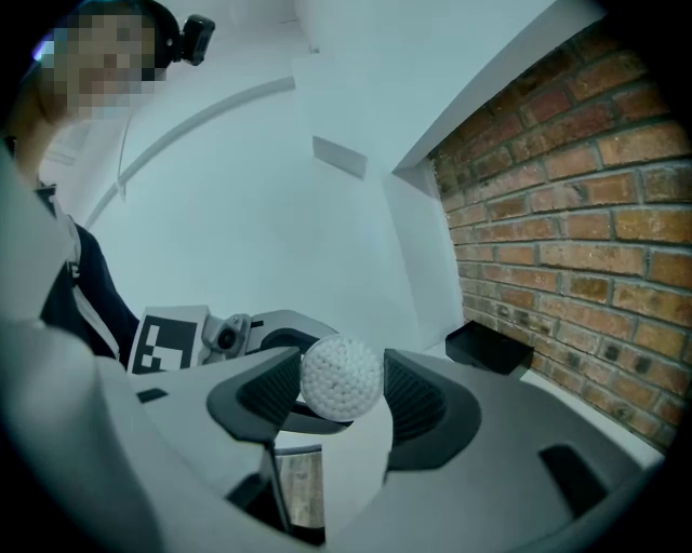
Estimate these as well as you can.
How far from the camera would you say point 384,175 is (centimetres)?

49.6

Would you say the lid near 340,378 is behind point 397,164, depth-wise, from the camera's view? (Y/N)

N

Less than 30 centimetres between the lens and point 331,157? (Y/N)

N

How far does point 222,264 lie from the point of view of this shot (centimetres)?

61.5

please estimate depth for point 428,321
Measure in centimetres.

56.8

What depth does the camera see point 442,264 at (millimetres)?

542

